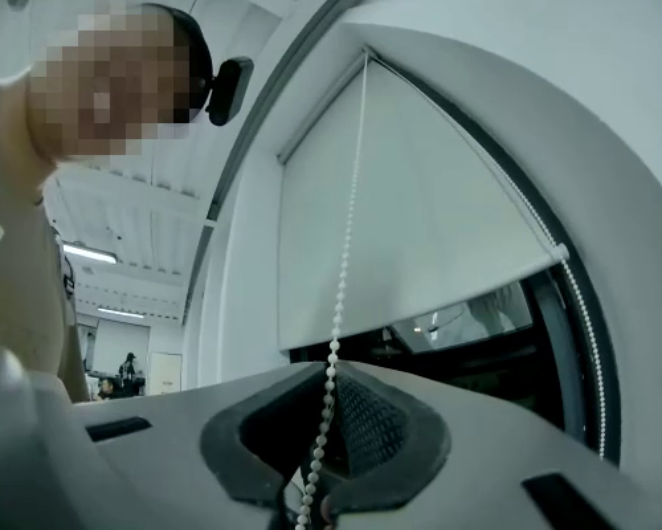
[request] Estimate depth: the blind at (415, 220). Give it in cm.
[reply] 42.1
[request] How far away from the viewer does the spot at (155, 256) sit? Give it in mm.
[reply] 2308
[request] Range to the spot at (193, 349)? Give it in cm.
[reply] 244.1
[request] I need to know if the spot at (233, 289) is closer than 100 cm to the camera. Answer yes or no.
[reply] yes
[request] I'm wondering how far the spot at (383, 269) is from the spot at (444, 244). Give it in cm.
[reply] 15.2
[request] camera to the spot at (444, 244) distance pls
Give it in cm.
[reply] 36.3
